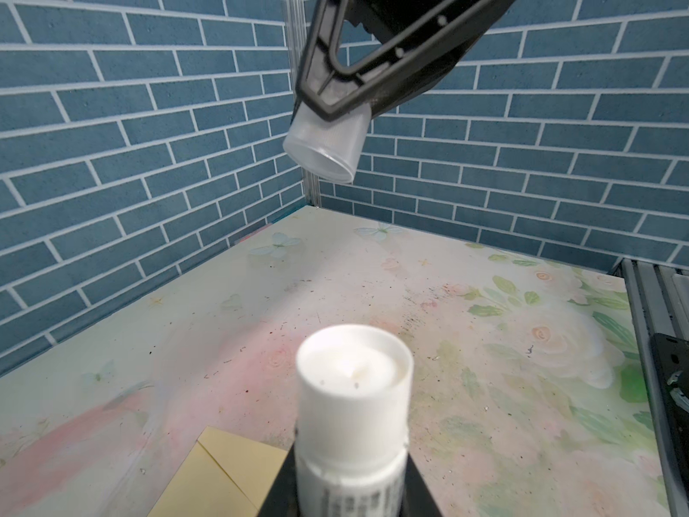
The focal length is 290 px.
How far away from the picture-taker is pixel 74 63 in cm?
41.7

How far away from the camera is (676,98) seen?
0.437 m

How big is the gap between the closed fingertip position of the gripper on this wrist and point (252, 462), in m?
0.249

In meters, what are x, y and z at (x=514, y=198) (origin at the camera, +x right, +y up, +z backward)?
(0.349, 0.110, -0.603)

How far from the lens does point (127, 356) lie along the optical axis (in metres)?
0.405

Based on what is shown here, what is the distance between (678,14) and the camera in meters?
0.412

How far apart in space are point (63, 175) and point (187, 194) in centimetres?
18.2

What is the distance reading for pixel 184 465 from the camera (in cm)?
28.0

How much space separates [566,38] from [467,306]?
416 mm

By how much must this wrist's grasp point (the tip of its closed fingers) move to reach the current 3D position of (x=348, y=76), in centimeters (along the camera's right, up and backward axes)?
(0.2, 11.3, -1.0)

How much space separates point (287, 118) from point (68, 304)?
1.887 ft

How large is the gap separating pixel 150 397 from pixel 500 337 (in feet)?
1.524

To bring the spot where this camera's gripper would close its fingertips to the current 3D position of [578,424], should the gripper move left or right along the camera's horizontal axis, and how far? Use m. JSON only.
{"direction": "right", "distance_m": 0.253}

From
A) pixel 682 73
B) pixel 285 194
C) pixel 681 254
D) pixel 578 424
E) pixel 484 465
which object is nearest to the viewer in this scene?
pixel 484 465

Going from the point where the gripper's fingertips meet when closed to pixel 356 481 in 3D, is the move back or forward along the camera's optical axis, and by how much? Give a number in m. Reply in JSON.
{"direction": "back", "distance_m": 0.039}

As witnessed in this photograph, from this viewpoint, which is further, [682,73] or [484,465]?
[682,73]

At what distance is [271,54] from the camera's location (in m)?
0.675

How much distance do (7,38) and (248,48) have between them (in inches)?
14.31

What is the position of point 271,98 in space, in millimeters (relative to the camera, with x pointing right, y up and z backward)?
(-169, 340, -698)

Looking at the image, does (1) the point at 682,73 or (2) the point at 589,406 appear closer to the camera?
(2) the point at 589,406

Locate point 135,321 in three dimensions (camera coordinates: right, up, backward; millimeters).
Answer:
(-340, -96, -464)

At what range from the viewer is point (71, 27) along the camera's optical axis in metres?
0.410

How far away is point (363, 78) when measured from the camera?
0.100 metres

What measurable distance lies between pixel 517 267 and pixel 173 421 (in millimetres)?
585

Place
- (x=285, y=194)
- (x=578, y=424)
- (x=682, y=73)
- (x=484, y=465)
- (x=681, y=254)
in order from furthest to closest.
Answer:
(x=285, y=194)
(x=681, y=254)
(x=682, y=73)
(x=578, y=424)
(x=484, y=465)

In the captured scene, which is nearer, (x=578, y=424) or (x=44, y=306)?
(x=578, y=424)

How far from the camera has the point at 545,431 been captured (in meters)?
0.291
